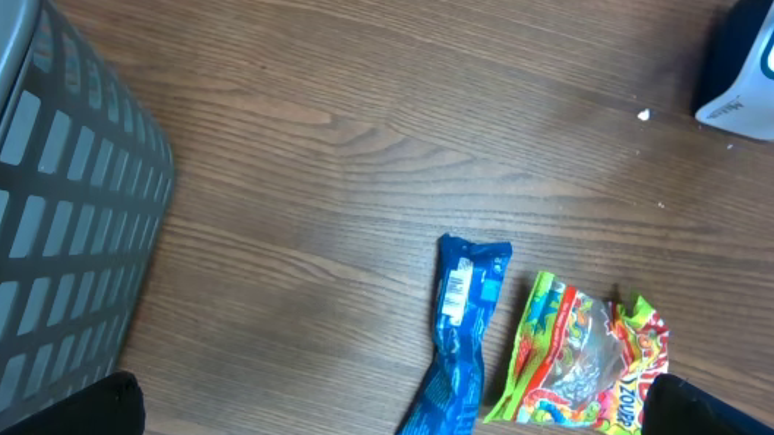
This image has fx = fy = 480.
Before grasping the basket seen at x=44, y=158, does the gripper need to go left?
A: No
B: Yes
B

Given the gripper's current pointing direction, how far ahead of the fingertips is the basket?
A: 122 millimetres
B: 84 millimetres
A

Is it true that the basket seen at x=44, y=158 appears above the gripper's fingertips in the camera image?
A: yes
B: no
A

